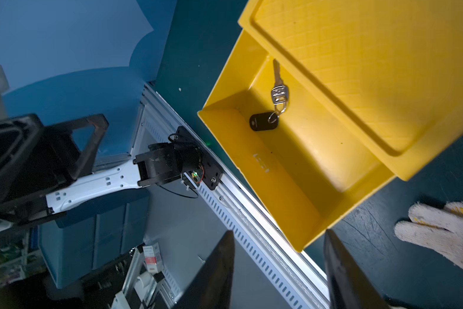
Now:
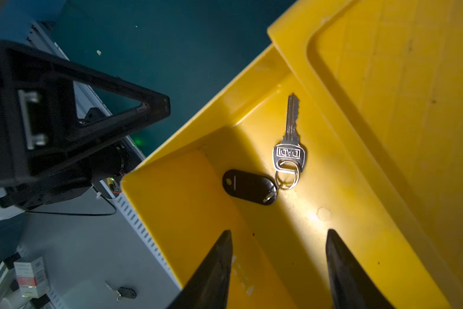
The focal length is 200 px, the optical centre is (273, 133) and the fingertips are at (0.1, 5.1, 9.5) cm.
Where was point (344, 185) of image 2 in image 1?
[312, 101]
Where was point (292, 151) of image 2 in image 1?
[280, 90]
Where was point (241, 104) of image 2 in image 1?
[249, 73]
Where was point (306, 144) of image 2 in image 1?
[287, 84]
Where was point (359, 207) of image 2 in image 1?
[323, 111]
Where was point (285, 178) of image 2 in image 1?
[280, 108]
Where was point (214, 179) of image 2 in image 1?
[245, 124]
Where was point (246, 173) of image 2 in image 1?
[260, 113]
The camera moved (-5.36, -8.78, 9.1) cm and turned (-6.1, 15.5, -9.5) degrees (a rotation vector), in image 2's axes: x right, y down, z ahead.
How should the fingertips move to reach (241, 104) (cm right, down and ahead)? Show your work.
Match in image 1: (249, 73)
Lens distortion: small
With the camera's turn undone = (249, 73) rotated by (6.1, -15.5, 9.5) degrees = (202, 36)
Disparity in y = 36 - 104 = -68 px
Pixels from centre = 36 - 133 = -97 px
Depth = (focal length * move down - pixels from centre * move ahead) / disparity = (200 * (-8.78) - (-97) * 9.1) / (-68) = (-1756 - (-882.7)) / (-68) = -873.3 / (-68) = 12.8 cm
Right of the camera = (x - centre x) * depth / focal length = (241 - 273) * 12.8 / 200 = -2.0 cm
Down from the camera = (y - centre y) * depth / focal length = (104 - 133) * 12.8 / 200 = -1.9 cm
From the fingertips = (right, down, depth) - fingertips = (-2.0, -1.9, 12.8) - (0.1, 5.1, 9.5) = (-2.1, -7.0, 3.3) cm
If I closed now, would that point be between the fingertips? no
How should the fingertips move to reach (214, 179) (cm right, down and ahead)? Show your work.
Match in image 1: (245, 124)
Lens distortion: small
With the camera's turn undone = (245, 124) rotated by (6.1, -15.5, 9.5) degrees = (190, 91)
Disparity in y = 91 - 179 = -88 px
Pixels from centre = 91 - 133 = -42 px
Depth = (focal length * move down - pixels from centre * move ahead) / disparity = (200 * (-8.78) - (-42) * 9.1) / (-88) = (-1756 - (-382.2)) / (-88) = -1373.8 / (-88) = 15.6 cm
Right of the camera ≈ -4.7 cm
Down from the camera ≈ 3.4 cm
From the fingertips = (right, down, depth) - fingertips = (-4.7, 3.4, 15.6) - (0.1, 5.1, 9.5) = (-4.8, -1.7, 6.1) cm
If I closed now, would that point be between the fingertips? no
